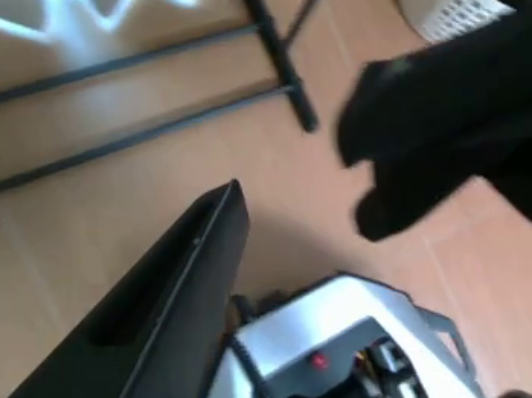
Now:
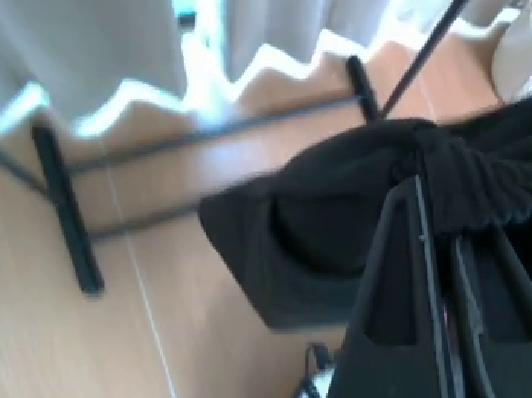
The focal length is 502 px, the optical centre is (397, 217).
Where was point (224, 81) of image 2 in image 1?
[93, 12]
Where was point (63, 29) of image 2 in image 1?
out of view
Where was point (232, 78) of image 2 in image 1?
[102, 9]
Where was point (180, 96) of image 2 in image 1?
[37, 28]
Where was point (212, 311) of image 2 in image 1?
[114, 273]
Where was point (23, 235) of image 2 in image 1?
out of view
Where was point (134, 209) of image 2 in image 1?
[0, 166]
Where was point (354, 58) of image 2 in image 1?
out of view
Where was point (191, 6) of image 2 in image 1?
out of view
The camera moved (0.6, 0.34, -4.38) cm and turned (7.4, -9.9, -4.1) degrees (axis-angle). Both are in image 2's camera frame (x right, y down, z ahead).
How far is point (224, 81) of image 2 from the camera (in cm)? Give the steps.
Match in image 1: (93, 12)
Lens distortion: small
Corrected for the turn = (93, 12) rotated by (-7.4, 9.9, 4.1) degrees = (222, 81)
Disparity in x = 222 - 224 = -2 px, too small to triangulate
Estimated depth: about 121.7 cm
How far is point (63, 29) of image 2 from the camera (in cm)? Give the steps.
Match in image 1: out of view, so can't triangulate
Estimated depth: about 86.8 cm
